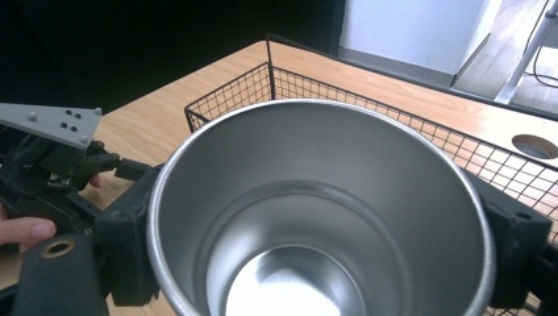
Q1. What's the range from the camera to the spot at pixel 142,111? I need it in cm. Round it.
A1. About 48 centimetres from the camera.

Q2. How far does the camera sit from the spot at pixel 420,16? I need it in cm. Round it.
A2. It's 161 centimetres away.

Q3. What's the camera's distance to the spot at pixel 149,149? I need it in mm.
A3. 403 millimetres or so.

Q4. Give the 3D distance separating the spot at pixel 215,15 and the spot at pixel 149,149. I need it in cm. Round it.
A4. That's roughly 111 centimetres.

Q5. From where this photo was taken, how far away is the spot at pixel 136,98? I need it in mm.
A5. About 1206 millimetres.

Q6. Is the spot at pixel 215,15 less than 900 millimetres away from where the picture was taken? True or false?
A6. false

